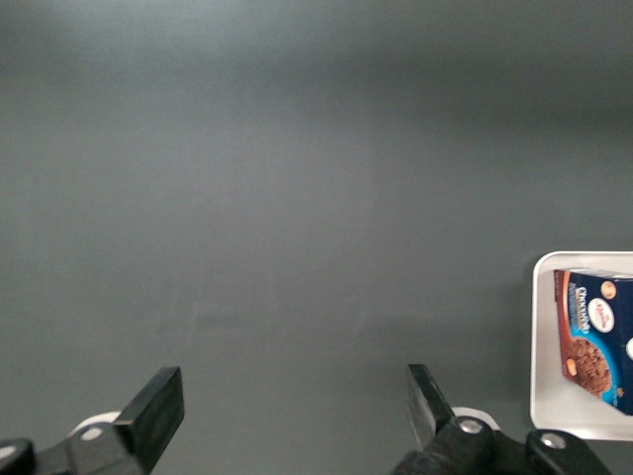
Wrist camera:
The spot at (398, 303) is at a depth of 55.0 cm.
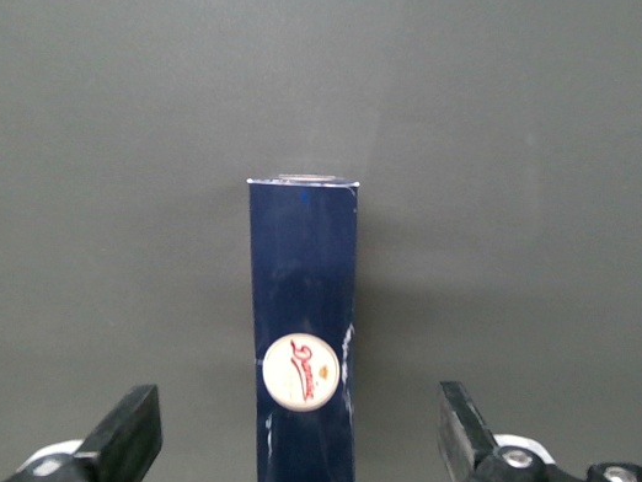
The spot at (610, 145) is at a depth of 30.3 cm.
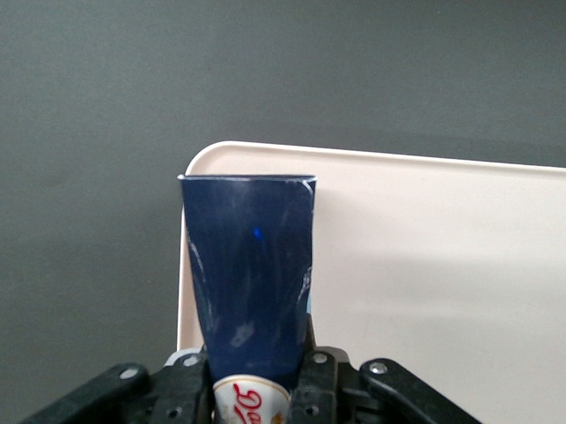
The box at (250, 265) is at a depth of 10.9 cm.
